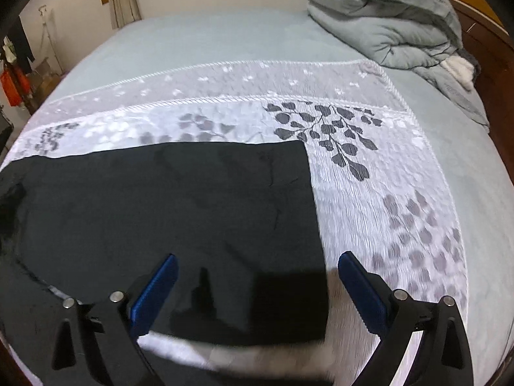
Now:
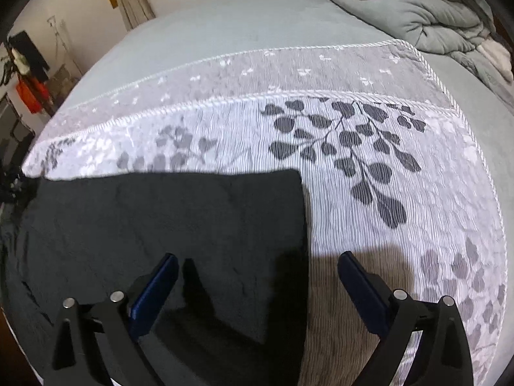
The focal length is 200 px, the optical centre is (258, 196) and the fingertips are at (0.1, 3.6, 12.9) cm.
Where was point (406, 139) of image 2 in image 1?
[367, 131]
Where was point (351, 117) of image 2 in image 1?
[328, 115]
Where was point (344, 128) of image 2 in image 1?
[324, 122]
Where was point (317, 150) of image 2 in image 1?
[307, 135]
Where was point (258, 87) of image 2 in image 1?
[259, 91]
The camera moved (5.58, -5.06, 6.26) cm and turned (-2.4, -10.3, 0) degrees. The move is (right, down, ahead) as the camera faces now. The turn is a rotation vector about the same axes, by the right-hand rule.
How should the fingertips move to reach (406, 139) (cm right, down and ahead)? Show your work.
In image 1: (367, 131)
Lens distortion: too large to triangulate
Depth by eye: about 15.6 cm
Right of the camera: about 15.1 cm
Down from the camera: about -5.8 cm
Offset = (right, down, depth) - fingertips = (15.1, -5.8, 15.6) - (0.1, 3.6, 12.9) = (15.0, -9.4, 2.7) cm
Between the fingers? no
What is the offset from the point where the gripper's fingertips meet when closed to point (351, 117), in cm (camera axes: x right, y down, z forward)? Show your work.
In image 1: (328, 115)
Lens distortion: large, but it has little effect on this depth
Corrected for the turn = (328, 115) rotated by (2.4, 10.3, 0) degrees = (373, 98)
Parallax in x = 373 - 351 = 22 px
Pixels from centre = 373 - 258 = 115 px
Depth = (focal length * move right - pixels from centre * move ahead) / parallax = (200 * 5.58 - 115 * 6.26) / 22 = (1116 - 719.9) / 22 = 396.1 / 22 = 18.0 cm
Right of the camera: about 9.8 cm
Down from the camera: about -8.3 cm
Offset = (right, down, depth) - fingertips = (9.8, -8.3, 18.0) - (0.1, 3.6, 12.9) = (9.7, -11.9, 5.1) cm
Between the fingers? no
